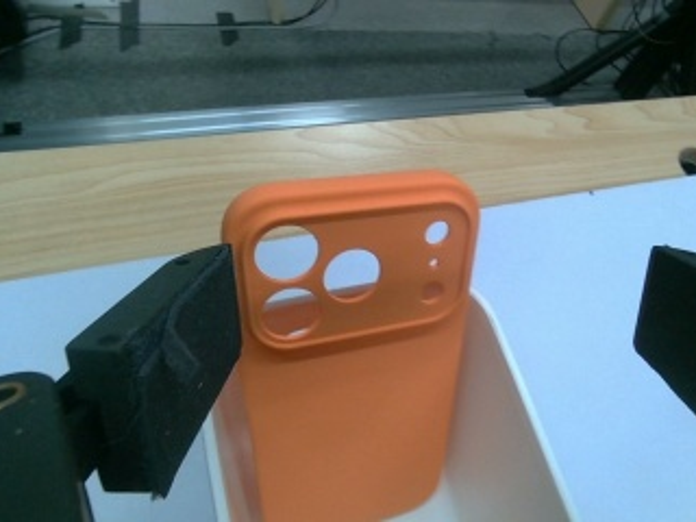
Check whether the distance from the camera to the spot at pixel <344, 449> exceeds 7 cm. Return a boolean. true
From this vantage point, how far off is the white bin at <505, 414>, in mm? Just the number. 157
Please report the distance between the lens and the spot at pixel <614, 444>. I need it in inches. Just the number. 9.4
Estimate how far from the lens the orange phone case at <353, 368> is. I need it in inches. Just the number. 6.1
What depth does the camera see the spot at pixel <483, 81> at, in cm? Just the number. 140.0
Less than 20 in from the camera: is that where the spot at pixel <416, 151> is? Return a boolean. true
